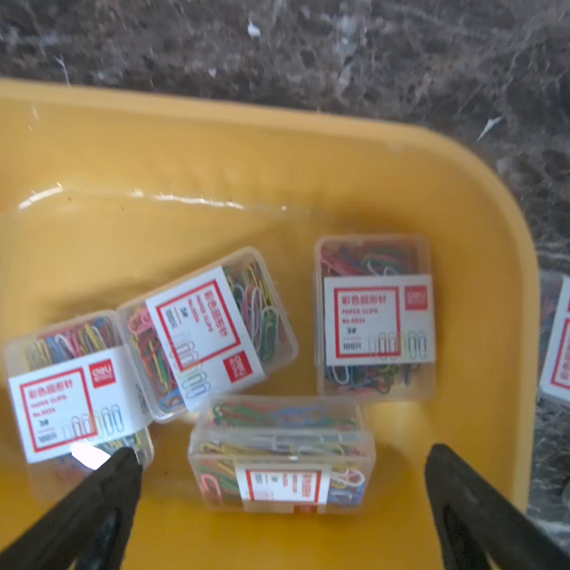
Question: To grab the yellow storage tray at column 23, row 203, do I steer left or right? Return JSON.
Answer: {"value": "left"}

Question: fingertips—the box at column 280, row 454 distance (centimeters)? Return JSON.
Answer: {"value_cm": 2.6}

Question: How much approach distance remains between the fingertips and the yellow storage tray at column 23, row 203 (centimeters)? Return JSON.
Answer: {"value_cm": 10.1}

